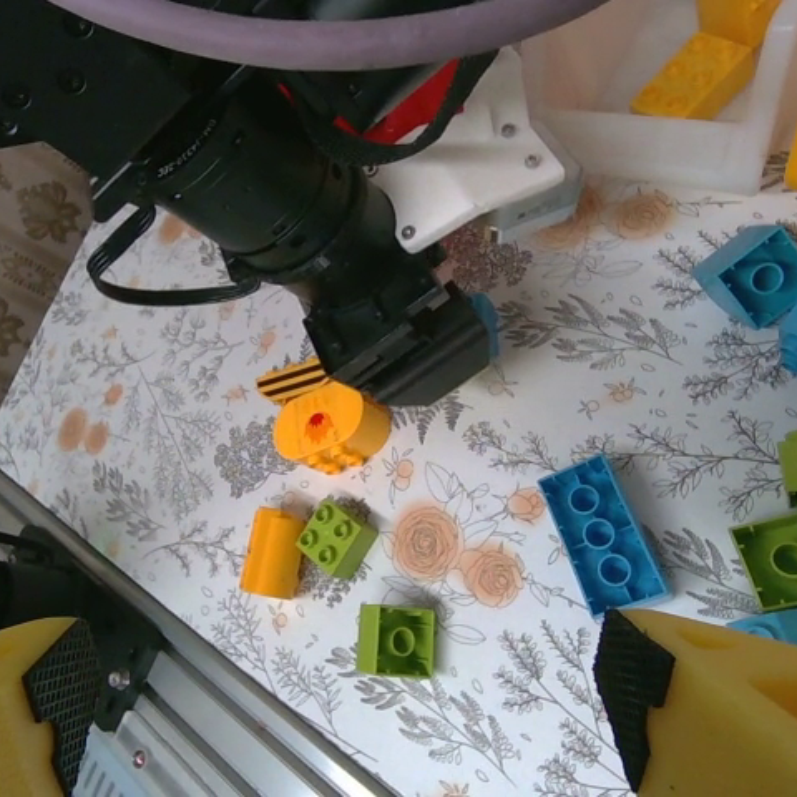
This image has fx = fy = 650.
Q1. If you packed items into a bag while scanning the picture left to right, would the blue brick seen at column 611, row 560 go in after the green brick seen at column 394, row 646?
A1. Yes

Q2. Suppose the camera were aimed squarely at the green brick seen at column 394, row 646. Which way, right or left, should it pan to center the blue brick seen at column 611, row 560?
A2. Right

